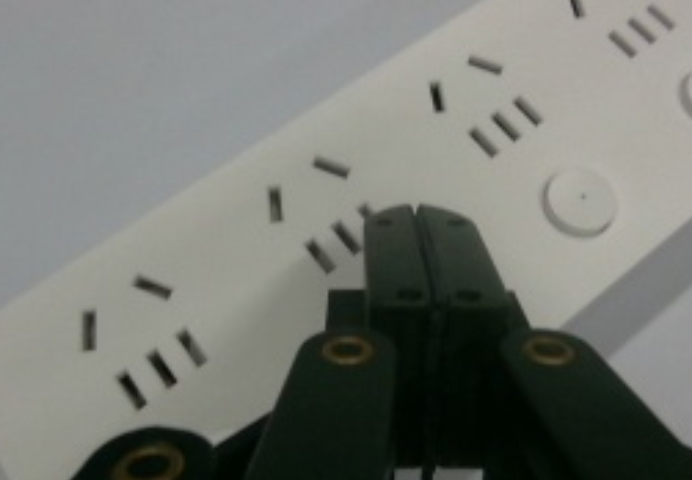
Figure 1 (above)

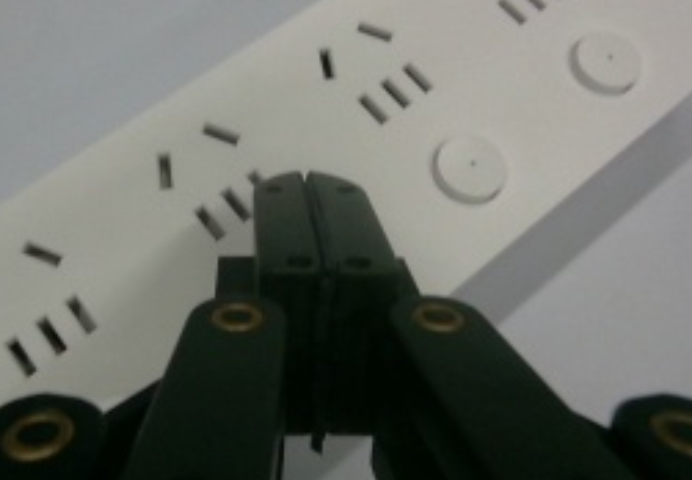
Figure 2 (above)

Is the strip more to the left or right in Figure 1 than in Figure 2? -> right
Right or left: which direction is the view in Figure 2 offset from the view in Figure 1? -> right
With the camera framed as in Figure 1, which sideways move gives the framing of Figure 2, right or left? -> right
